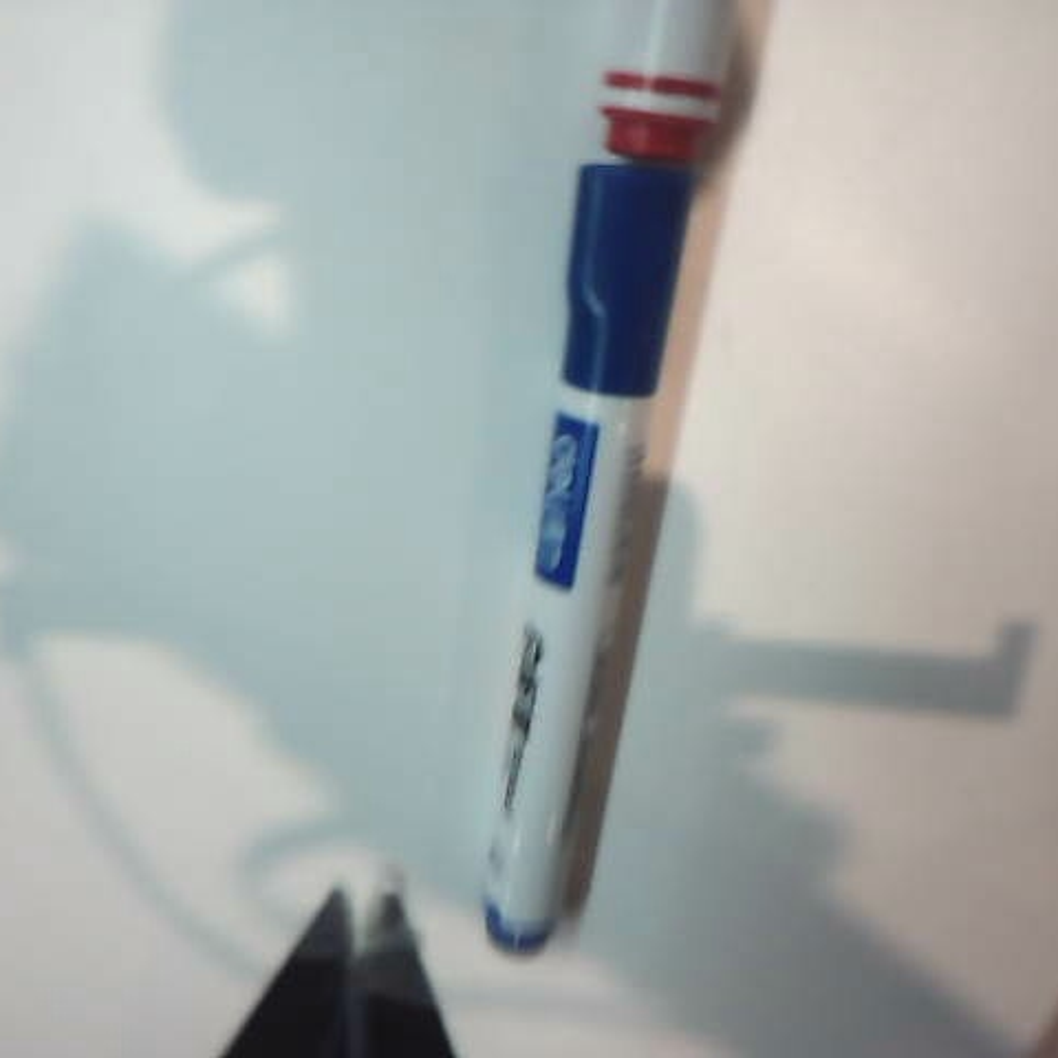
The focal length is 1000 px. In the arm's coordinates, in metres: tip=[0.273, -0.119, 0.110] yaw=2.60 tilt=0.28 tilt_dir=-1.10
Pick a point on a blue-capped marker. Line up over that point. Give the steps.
Blue-capped marker: pixel (583, 552)
Going straight down, the gripper lands at: (517, 598)
Offset right in the image ≈ 0.010 m
Offset up in the image ≈ 0.012 m
Image right, in the arm's axes = (cos(yaw), sin(yaw)) = (cos(2.60), sin(2.60)) = (-0.857, 0.516)
Image up, in the arm's axes = (-sin(yaw), cos(yaw)) = (-0.516, -0.857)
Move = offset right · image right + offset up · image up = 0.010 · (-0.857, 0.516) + 0.012 · (-0.516, -0.857) = (-0.015, -0.005) m
Target = tip + move = (0.273, -0.119) + (-0.015, -0.005) = (0.258, -0.124) m
Length of the move = √((-0.015)² + (-0.005)²) = 0.016 m
Lined up before the move (within 0.02 m)? 0.016 < 0.02, so yes
